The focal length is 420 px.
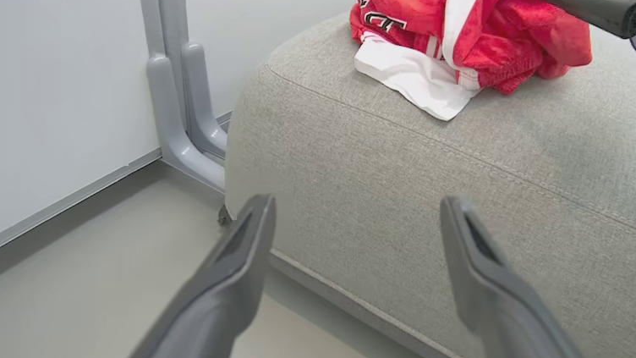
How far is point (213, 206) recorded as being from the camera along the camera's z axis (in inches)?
28.72

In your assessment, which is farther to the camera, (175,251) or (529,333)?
(175,251)

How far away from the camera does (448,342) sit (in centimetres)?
42.3

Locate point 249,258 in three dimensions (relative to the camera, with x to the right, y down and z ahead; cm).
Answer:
(-1.3, 1.6, 8.4)

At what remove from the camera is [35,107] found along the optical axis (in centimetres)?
52.1

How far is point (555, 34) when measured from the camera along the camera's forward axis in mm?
344

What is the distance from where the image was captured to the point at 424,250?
382 mm

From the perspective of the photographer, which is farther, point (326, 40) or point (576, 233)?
point (326, 40)

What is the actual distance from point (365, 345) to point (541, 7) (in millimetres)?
450

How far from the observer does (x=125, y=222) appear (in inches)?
26.65

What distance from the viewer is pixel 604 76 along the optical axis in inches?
17.47

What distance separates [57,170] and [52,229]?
12.4 cm

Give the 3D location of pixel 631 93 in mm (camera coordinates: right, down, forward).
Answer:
(340, -93, 421)

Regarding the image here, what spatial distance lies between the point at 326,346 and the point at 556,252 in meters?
0.332

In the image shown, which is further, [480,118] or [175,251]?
[175,251]

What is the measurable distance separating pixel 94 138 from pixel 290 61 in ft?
1.112

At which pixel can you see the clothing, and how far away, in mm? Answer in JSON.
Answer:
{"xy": [480, 22], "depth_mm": 343}

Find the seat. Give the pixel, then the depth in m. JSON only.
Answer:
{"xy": [523, 190], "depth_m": 0.335}

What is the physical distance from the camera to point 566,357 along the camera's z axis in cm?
6.2
